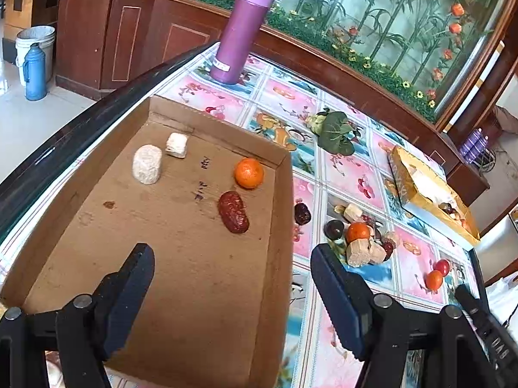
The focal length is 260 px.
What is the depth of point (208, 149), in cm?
34.7
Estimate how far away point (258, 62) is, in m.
0.626
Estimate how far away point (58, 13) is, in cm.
112.5
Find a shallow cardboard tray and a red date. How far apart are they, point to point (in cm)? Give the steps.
Shallow cardboard tray: at (206, 335), depth ≈ 18.8 cm
Red date: at (230, 206), depth ≈ 26.4 cm
Offset in the image plane ≈ 10.3 cm
Depth offset = 26.4 − 18.8 = 7.6 cm
Straight-line distance = √(offset in the image plane² + depth offset²) = √(10.3² + 7.6²) = 12.8 cm
